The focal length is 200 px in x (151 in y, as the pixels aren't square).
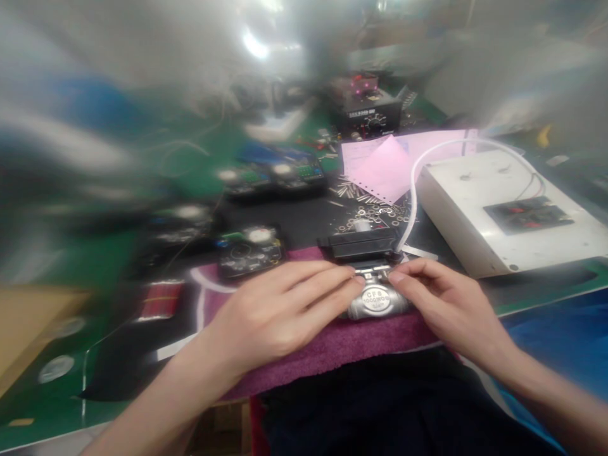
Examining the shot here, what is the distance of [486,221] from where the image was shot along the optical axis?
0.596 ft

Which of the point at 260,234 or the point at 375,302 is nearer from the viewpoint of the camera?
the point at 375,302

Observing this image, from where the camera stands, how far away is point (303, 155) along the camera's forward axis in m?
0.421

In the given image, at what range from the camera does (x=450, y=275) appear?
0.542 feet

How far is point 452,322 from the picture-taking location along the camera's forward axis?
13.9cm

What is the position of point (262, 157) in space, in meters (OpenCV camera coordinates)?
(-0.084, -0.199, 0.441)

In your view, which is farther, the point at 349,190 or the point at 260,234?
the point at 349,190

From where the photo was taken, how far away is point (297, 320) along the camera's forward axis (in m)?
0.143

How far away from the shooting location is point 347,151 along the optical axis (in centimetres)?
37.0

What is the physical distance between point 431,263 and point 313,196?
0.237m

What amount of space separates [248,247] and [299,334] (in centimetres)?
16.1

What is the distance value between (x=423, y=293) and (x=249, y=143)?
0.542 m

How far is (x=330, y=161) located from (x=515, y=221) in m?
0.331

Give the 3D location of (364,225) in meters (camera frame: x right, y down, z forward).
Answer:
(0.070, -0.004, 0.222)

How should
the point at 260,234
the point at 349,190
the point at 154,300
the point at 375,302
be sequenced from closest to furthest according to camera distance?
the point at 375,302, the point at 260,234, the point at 154,300, the point at 349,190

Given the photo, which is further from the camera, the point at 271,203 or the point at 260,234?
the point at 271,203

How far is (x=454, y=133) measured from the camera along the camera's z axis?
317 millimetres

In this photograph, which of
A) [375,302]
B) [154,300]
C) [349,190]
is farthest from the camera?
[349,190]

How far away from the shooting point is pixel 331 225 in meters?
0.317

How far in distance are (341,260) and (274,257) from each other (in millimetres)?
84

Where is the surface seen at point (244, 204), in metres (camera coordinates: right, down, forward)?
(-0.104, -0.055, 0.380)

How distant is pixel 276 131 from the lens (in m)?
0.486

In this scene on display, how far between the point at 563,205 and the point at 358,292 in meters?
0.246
